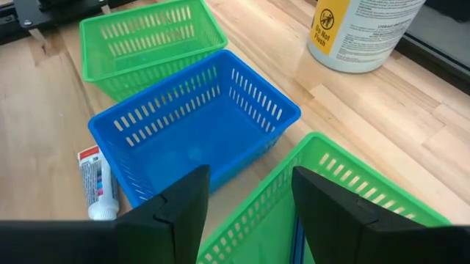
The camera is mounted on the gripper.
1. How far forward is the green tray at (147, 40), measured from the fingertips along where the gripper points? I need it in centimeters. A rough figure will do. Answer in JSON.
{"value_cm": 26}
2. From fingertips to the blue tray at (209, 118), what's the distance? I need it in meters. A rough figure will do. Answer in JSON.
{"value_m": 0.17}
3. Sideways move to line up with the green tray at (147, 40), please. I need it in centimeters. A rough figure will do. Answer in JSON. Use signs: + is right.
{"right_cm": -13}
